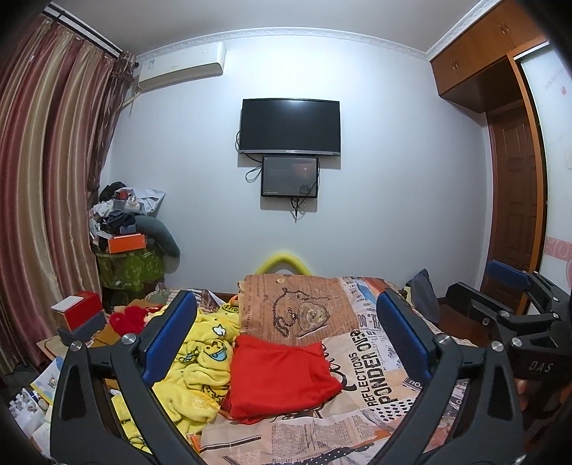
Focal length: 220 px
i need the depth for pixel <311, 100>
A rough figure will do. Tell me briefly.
About 141 cm.
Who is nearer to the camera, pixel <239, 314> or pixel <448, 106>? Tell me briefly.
Pixel <239, 314>, by the look of it.
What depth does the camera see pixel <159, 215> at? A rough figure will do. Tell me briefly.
Maybe 159 cm.
